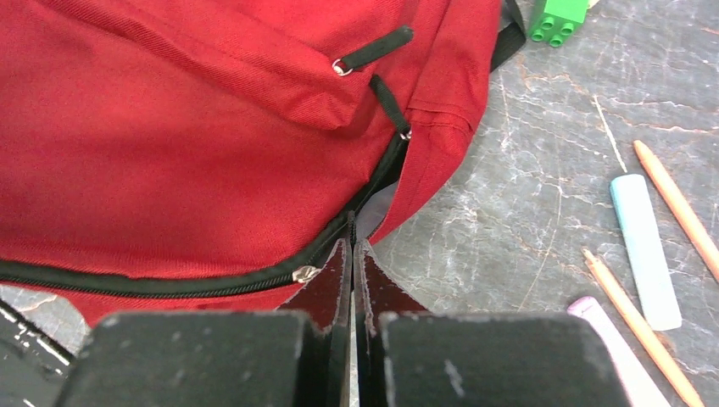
> How big is the light-blue eraser seen at [630, 194] along its longest side?
(A) 118 mm (B) 191 mm
A
> camera to the green brick seen at [558, 16] distance pls
(A) 132 mm (B) 284 mm
B
> Which has the larger depth value, the bag seen at [215, 120] or the light-blue eraser seen at [630, 194]?
(A) the light-blue eraser (B) the bag
A
